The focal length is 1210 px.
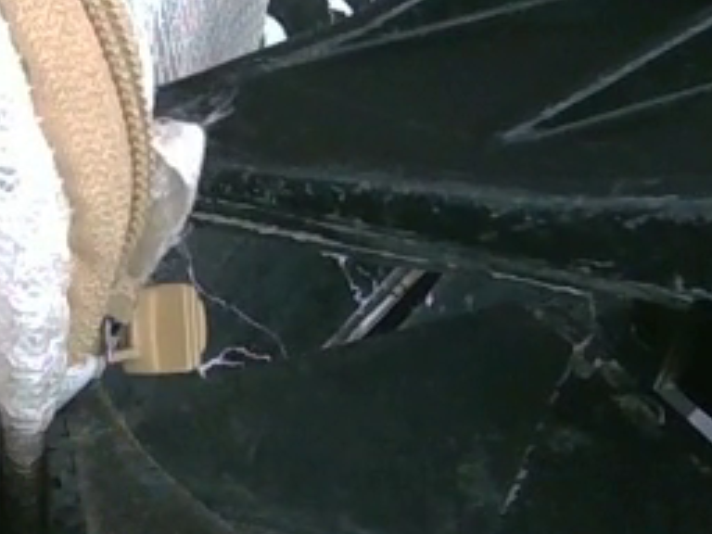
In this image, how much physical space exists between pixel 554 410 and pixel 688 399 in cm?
2.2

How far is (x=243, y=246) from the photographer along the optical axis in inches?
14.54

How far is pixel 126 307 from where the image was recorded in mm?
117

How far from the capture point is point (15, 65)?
10.0 centimetres

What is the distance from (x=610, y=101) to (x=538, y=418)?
48mm

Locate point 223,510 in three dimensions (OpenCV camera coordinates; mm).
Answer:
(-16, 28, 143)

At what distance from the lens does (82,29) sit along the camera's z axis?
0.340ft

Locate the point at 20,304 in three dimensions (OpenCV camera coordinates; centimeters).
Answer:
(-3.0, 0.4, 10.5)

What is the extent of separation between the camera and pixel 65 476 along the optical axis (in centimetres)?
9.5

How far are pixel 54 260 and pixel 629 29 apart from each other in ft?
0.231

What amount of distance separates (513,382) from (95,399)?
0.228 ft

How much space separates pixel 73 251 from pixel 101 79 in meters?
0.016

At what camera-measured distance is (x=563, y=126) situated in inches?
5.08

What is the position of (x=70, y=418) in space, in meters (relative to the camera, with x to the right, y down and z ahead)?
(-0.026, 0.014, 0.108)

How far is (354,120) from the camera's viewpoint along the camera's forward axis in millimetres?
126

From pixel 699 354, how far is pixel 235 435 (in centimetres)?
6.6

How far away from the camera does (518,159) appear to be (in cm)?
12.4

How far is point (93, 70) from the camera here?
0.105 metres
